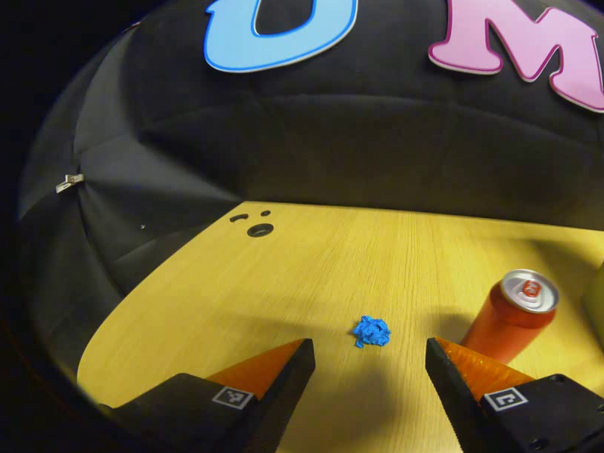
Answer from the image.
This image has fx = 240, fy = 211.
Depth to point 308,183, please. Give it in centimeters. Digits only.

48.2

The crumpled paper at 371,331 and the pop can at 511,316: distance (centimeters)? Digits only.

13.5

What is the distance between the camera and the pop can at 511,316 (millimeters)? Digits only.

112

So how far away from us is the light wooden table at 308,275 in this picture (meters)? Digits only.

0.320

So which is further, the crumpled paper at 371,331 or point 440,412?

crumpled paper at 371,331

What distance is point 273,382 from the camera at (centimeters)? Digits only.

9.3

